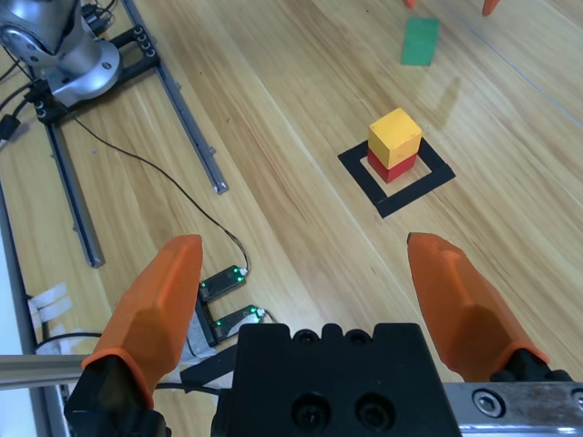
> What's the minimum gripper opening that fits around the green cube at 420,42 (cm)? No need to be exact. Use a full sentence.
The span of the green cube at 420,42 from edge to edge is 4 cm.
> Need the closer of the yellow cube at 394,135 and the tape rectangle to the camera. Use a full sentence.
Of the yellow cube at 394,135 and the tape rectangle, the lower depth value goes to the yellow cube.
> how far the yellow cube at 394,135 from the green cube at 420,42
Give it in cm. No need to be exact. Use a full sentence.
The segment joining the yellow cube at 394,135 and the green cube at 420,42 has a length of 17 cm.
> Taking depth into account, what's the distance between the red cube at 399,170 and the tape rectangle at 396,206 (cm)? No need to be exact. Use a full sentence.
Going straight from the red cube at 399,170 to the tape rectangle covers 4 cm.
